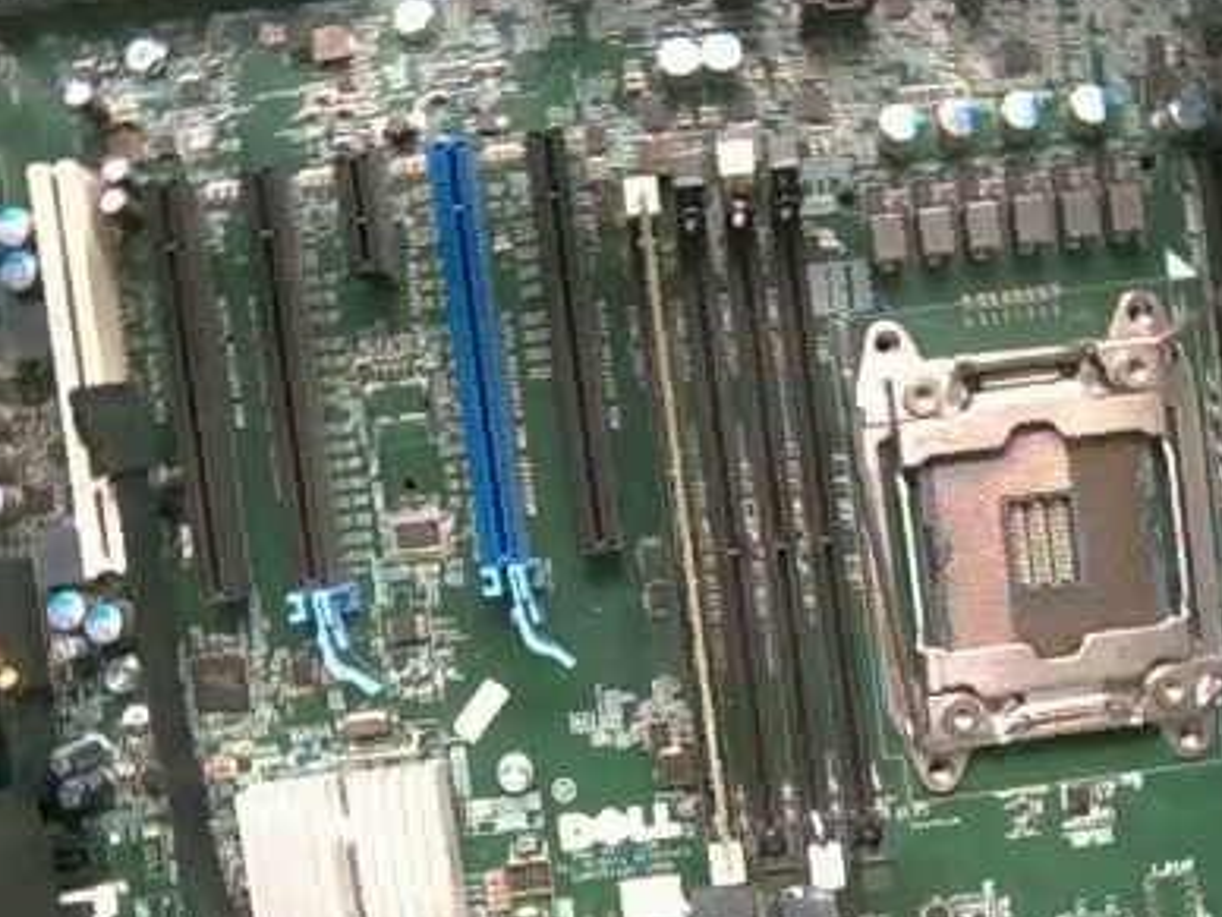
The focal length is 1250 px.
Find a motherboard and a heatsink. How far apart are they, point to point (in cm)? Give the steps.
Motherboard: at (735, 477), depth ~ 26.7 cm
Heatsink: at (348, 849), depth ~ 26.6 cm
Offset across the image ~ 11.5 cm
Depth offset = 26.7 - 26.6 = 0.1 cm
Straight-line distance = sqrt(offset across the image**2 + depth offset**2) = sqrt(11.5**2 + 0.1**2) = 11.5 cm
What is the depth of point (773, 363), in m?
0.27
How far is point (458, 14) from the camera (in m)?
0.27
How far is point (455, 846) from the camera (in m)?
0.27
